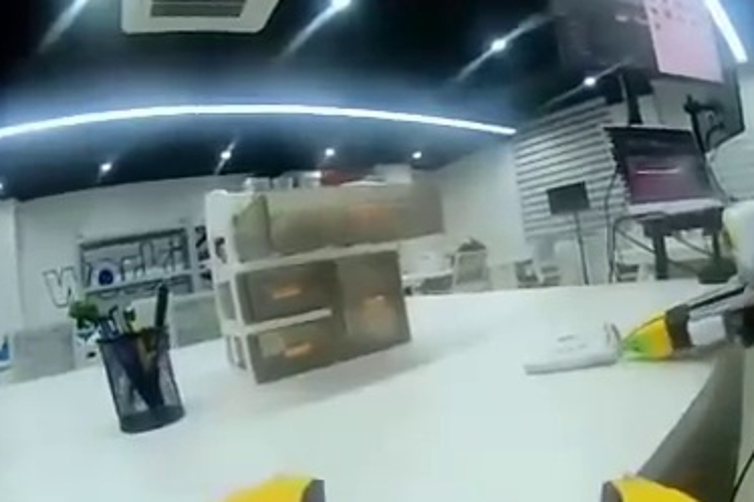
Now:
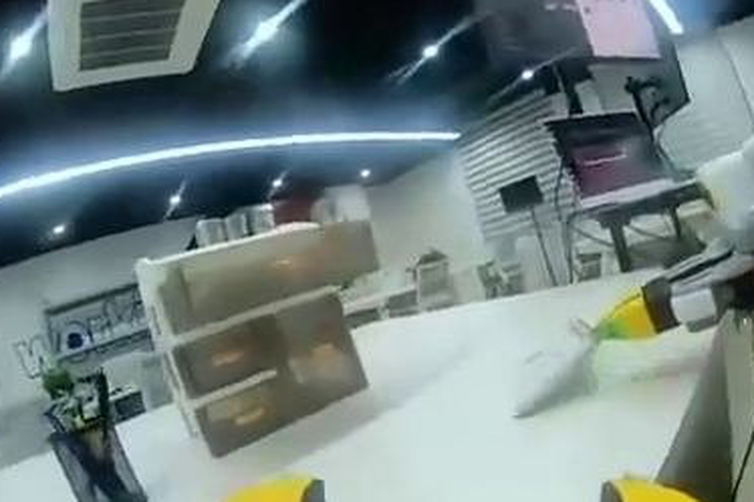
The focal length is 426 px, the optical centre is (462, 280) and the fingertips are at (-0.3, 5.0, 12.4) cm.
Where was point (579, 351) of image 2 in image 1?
[605, 351]
